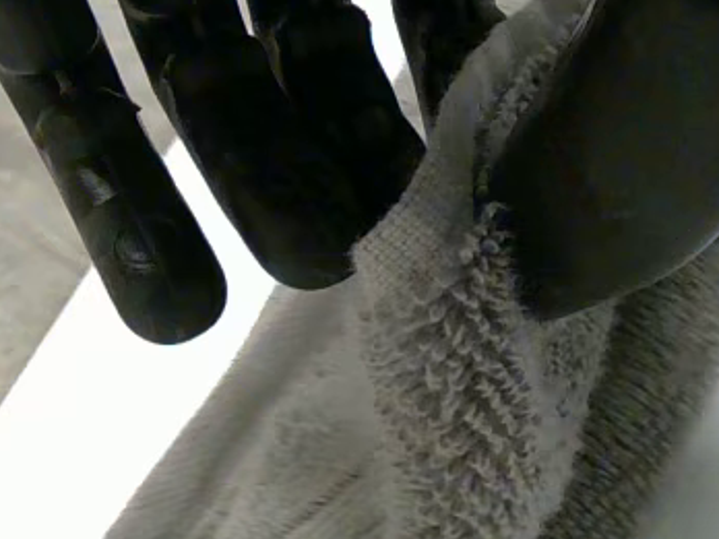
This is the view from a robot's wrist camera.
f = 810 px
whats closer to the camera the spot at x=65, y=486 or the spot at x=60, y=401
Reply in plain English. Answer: Closer: the spot at x=65, y=486
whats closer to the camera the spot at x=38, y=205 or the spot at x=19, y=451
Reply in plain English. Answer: Closer: the spot at x=19, y=451
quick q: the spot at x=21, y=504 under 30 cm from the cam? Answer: No.
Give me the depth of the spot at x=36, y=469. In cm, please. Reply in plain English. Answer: Maybe 46.7 cm.
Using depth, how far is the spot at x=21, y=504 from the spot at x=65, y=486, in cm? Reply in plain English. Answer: Somewhere around 4.2 cm.
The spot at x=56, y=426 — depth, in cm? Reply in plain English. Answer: Around 48.8 cm.
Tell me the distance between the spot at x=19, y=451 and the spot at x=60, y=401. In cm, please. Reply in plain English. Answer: It's about 3.8 cm.
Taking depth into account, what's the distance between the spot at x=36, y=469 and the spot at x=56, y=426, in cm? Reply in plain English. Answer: I'd say 3.0 cm.
